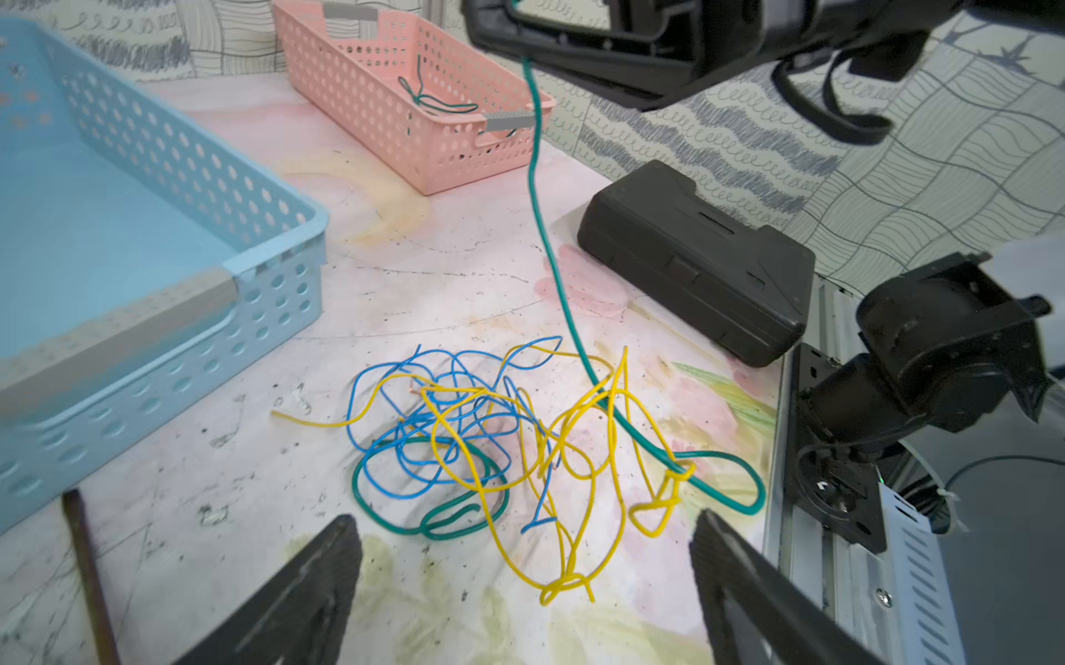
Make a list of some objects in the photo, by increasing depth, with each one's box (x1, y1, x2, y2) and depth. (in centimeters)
brown wooden stick: [62, 488, 120, 665]; 14.5 cm
yellow string: [272, 348, 694, 606]; 24.4 cm
blue string: [345, 336, 562, 533]; 25.2 cm
black plastic case: [578, 161, 815, 367]; 34.5 cm
pink plastic basket: [274, 0, 533, 195]; 39.1 cm

